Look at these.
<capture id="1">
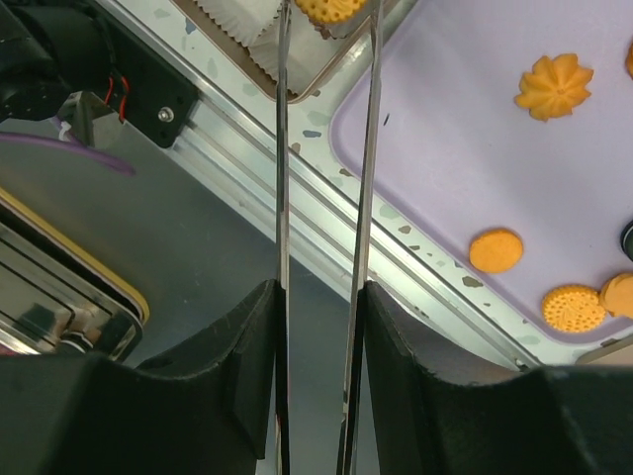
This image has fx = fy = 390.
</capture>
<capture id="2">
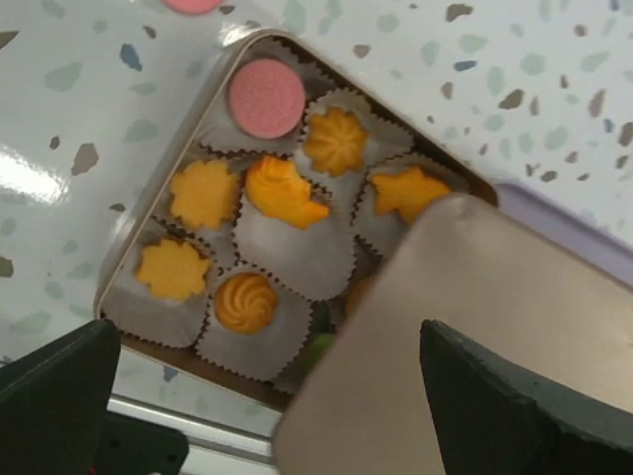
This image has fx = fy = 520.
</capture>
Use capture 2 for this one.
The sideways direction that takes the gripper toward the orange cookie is left.
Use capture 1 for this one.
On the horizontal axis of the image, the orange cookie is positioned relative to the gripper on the right.
